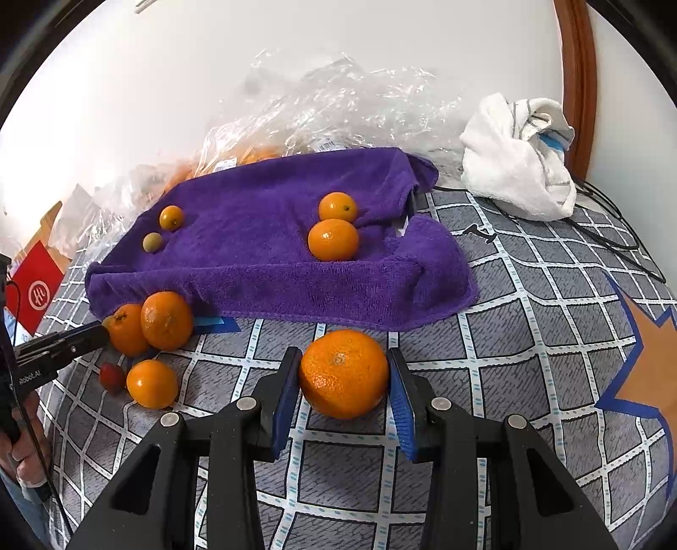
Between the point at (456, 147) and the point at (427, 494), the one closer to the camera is the point at (427, 494).
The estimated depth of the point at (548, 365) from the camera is 101 mm.
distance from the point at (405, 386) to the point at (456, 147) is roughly 357 mm
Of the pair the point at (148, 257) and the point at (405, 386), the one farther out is the point at (148, 257).
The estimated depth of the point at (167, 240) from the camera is 263 mm.
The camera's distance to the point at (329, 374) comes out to 98 mm.
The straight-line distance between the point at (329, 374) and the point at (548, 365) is 113 mm.
